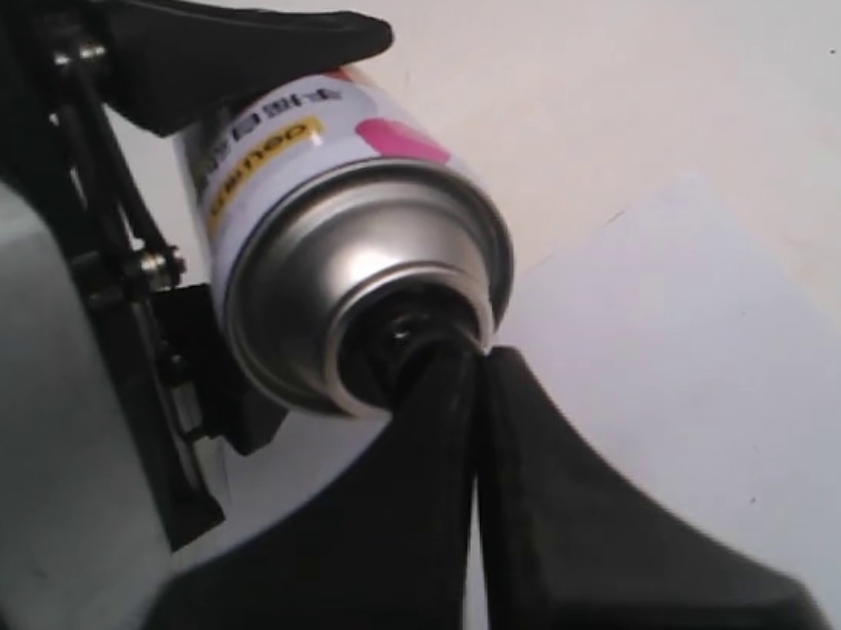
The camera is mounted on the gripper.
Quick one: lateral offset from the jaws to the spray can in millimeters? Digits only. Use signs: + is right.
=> -23
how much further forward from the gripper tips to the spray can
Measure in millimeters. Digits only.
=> 33
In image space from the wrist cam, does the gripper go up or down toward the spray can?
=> up
